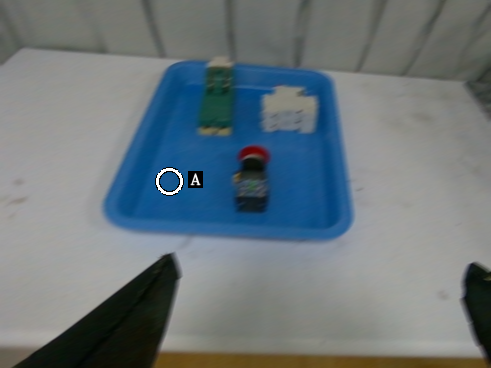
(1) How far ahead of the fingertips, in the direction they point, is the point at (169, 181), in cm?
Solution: That'd be 30.0 cm.
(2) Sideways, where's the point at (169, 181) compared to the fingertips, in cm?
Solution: 14.8 cm to the left, approximately.
